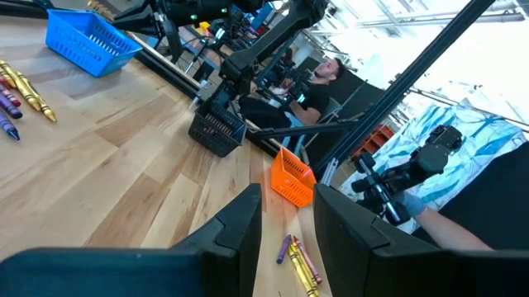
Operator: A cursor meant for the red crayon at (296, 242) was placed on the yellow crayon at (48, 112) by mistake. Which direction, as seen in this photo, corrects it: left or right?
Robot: Right
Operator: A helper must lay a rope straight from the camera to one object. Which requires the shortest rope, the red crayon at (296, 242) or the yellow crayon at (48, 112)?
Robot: The yellow crayon
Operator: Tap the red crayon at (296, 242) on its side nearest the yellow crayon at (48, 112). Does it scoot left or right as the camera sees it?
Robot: Right
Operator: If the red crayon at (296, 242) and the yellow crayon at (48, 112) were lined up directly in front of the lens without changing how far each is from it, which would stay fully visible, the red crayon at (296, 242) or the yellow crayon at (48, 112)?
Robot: The yellow crayon
